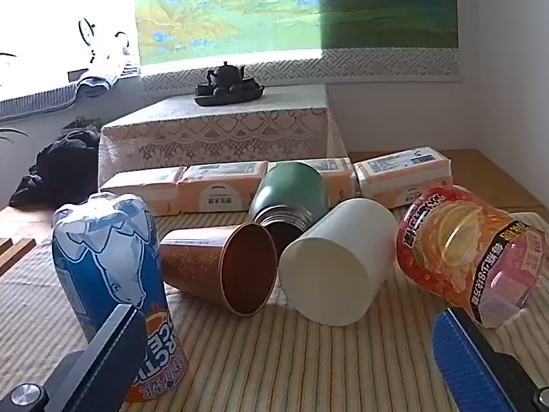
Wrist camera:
Suppose the brown cup at (223, 267) is pushed on its right side, camera view. Does it slide toward the orange-labelled plastic jar? No
Scanning the image like a line of English text, which would you come to first, the brown cup at (223, 267) or the white cup at (335, 263)? The brown cup
If a robot sorting these two by position mixed up its rule and ordered them right-to-left instead of left-to-right, which comes first, the orange-labelled plastic jar or the white cup at (335, 263)? The orange-labelled plastic jar
